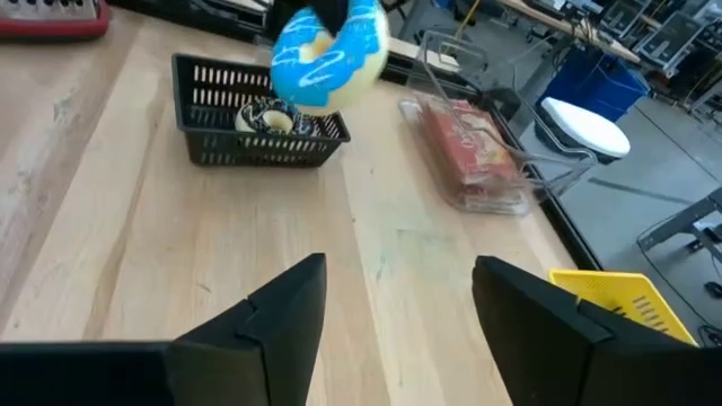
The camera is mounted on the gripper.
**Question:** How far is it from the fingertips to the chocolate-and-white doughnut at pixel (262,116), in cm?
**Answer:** 29.7 cm

